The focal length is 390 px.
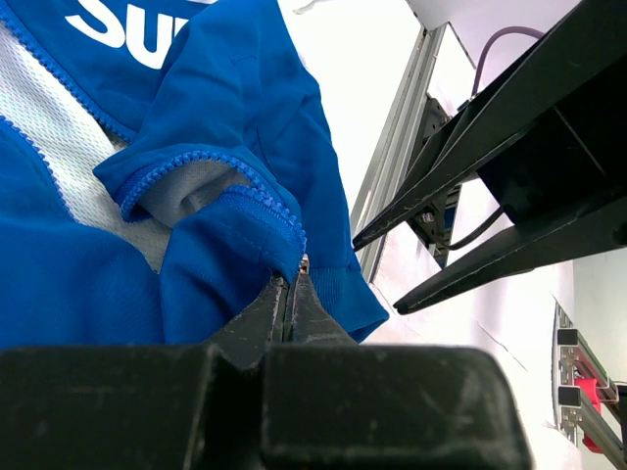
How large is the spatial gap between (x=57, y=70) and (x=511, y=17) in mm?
632

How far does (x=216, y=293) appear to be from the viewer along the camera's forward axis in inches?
5.69

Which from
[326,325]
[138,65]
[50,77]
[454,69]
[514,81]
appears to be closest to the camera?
[326,325]

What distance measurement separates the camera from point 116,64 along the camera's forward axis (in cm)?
21.9

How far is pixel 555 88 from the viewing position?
12.1 cm

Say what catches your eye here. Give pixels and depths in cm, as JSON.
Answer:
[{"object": "white chest lettering", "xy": [131, 24], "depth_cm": 23.2}]

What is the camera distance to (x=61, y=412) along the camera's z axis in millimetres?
32

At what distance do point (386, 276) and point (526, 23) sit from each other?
49.2 cm

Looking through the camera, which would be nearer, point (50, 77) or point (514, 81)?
point (514, 81)

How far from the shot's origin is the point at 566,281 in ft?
2.625

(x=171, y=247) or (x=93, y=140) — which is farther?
(x=93, y=140)

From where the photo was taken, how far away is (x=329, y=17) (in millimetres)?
387

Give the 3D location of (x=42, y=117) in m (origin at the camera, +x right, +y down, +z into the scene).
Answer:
(-0.127, -0.058, 0.183)

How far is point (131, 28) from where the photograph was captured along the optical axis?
0.758 ft

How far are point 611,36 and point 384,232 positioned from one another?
3.63 inches

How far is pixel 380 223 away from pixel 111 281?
0.104 m

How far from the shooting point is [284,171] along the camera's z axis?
0.271m

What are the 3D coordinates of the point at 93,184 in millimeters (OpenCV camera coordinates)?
(-107, -27, 192)
